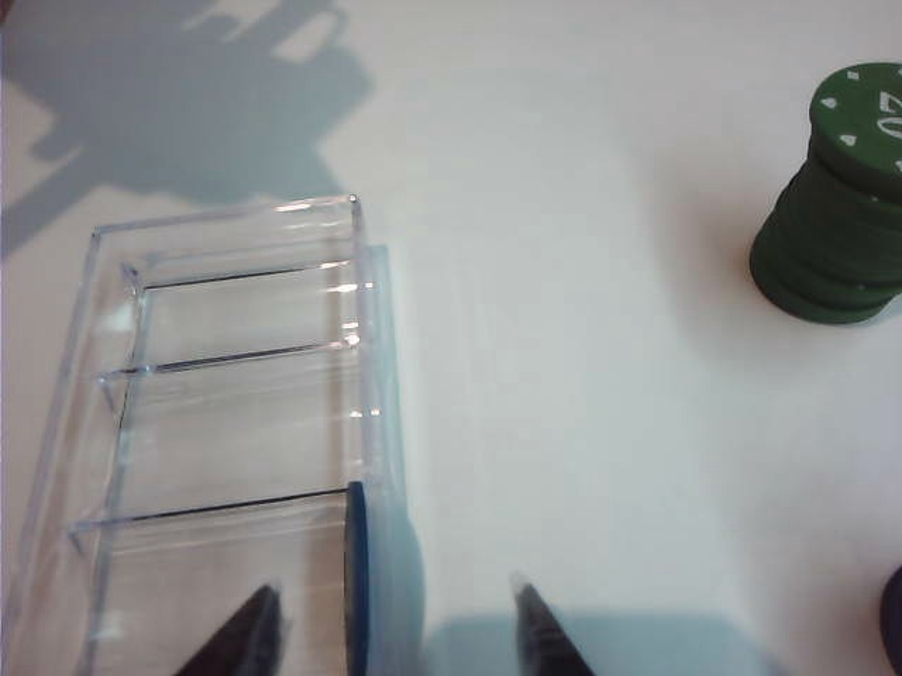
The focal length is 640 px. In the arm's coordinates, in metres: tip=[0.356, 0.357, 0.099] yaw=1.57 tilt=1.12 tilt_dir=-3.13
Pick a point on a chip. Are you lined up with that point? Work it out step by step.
Chip: at (360, 593)
Spot straight below the gripper: (422, 636)
Error right in the picture ≈ -0.012 m
Error up in the picture ≈ 0.005 m
Picture right, in the arm's axes = (cos(yaw), sin(yaw)) = (cos(1.57), sin(1.57)) = (0.001, 1.000)
Picture up, in the arm's axes = (-sin(yaw), cos(yaw)) = (-1.000, 0.001)
Move = error right × picture right + error up × picture up = -0.012 × (0.001, 1.000) + 0.005 × (-1.000, 0.001) = (-0.005, -0.012) m
Target = tip + move = (0.356, 0.357) + (-0.005, -0.012) = (0.351, 0.345) m
Distance to move = √((-0.005)² + (-0.012)²) = 0.013 m
Lined up (within 0.02 m)? 0.013 < 0.02, so yes
